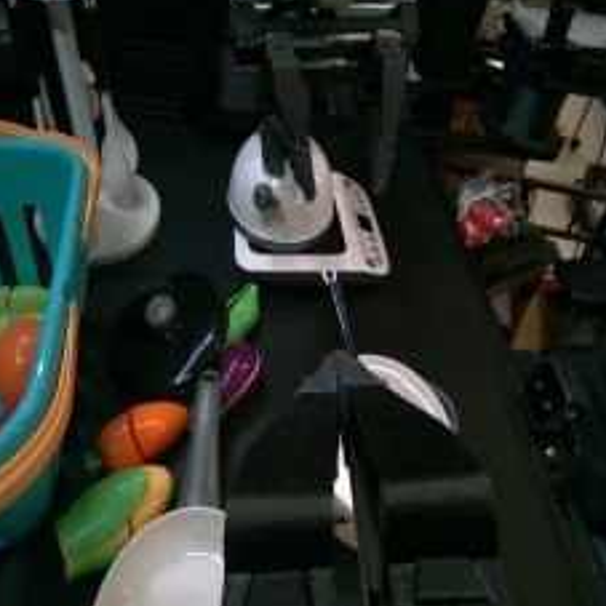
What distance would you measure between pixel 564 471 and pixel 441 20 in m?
0.628

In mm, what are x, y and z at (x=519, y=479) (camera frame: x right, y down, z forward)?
(191, 117, 360)

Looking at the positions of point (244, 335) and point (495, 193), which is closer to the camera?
point (244, 335)

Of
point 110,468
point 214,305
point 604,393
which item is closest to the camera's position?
point 110,468

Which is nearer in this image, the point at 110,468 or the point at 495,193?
the point at 110,468

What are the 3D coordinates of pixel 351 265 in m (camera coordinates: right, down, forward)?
(0.052, -0.030, 0.449)

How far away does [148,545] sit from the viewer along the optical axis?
0.267 meters

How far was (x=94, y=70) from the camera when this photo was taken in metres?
0.408

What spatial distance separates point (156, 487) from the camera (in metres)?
0.287

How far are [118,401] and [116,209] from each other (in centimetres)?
18.6

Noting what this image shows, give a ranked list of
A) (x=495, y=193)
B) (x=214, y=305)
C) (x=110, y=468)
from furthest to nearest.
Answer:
(x=495, y=193) → (x=214, y=305) → (x=110, y=468)

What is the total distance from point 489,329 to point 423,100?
1.481ft

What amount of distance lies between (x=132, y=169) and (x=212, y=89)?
0.732 ft

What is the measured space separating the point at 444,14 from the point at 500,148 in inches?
8.24

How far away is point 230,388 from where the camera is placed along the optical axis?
34.6 cm

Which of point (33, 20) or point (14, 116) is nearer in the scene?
point (33, 20)

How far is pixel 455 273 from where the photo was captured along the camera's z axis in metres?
0.504

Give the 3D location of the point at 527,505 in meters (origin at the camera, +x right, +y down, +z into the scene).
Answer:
(0.191, 0.130, 0.347)

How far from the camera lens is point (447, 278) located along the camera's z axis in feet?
1.626

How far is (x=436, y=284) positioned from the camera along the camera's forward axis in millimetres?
489

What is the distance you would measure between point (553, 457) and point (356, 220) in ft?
0.908

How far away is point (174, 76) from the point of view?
68.6cm

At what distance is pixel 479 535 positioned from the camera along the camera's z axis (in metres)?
0.071
